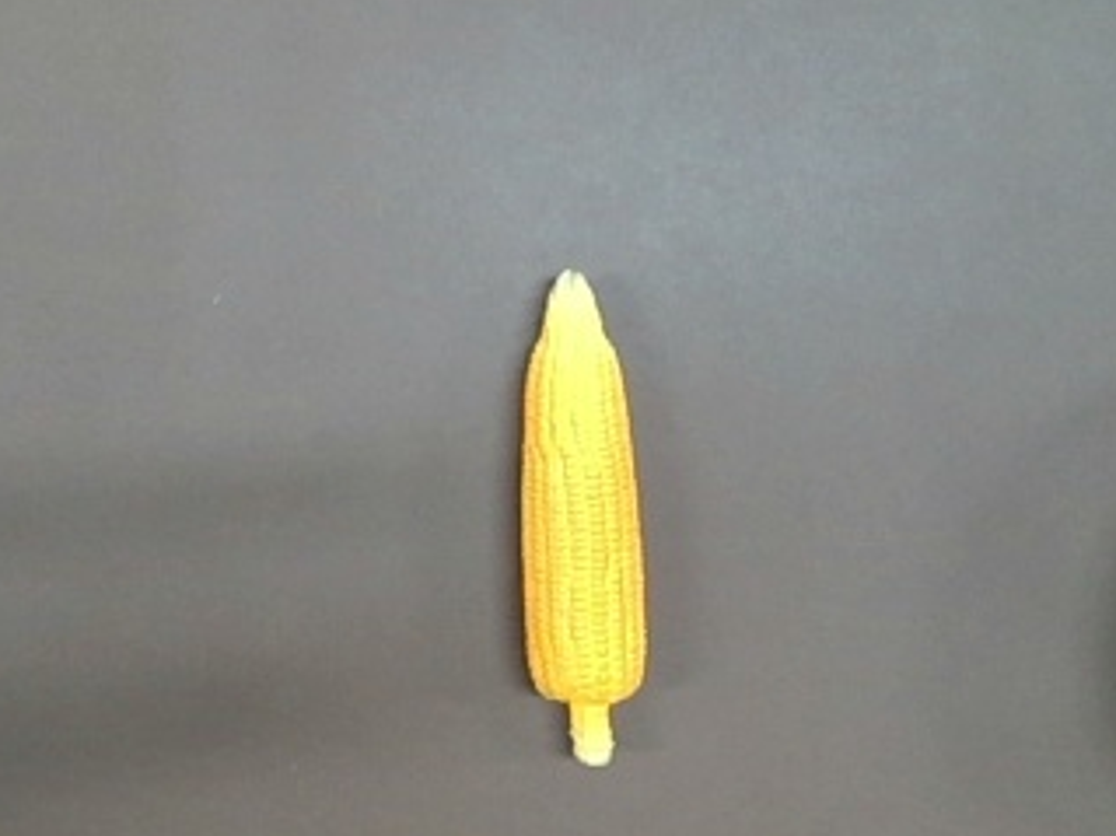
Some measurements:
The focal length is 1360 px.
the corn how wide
4.7cm.
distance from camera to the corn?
55.7cm.
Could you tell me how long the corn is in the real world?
20.8cm.
